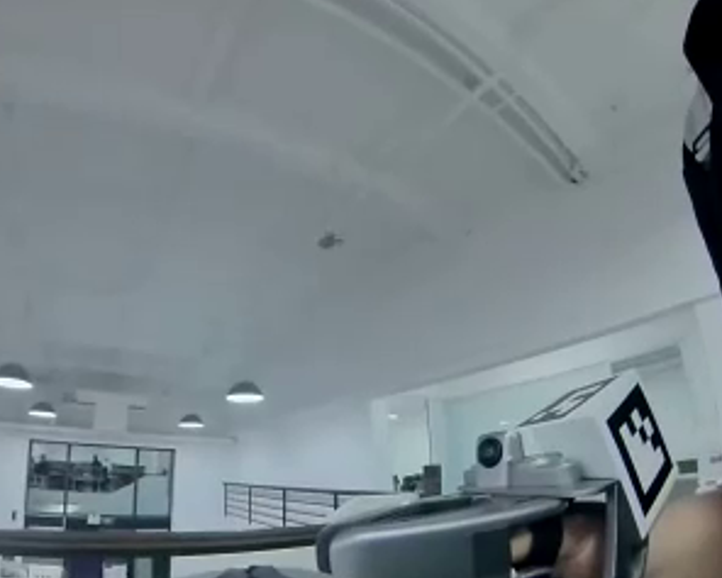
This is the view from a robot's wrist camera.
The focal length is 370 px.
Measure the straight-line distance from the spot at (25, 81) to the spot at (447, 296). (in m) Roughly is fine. Approx. 4.10 metres.
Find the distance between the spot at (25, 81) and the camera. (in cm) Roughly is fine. Approx. 175 centimetres.
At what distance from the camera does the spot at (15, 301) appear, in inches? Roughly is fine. Approx. 141 inches.
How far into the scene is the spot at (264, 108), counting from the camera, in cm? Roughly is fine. Approx. 258 centimetres.
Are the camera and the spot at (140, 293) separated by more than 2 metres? Yes.
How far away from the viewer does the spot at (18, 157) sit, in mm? Approx. 2189 millimetres.
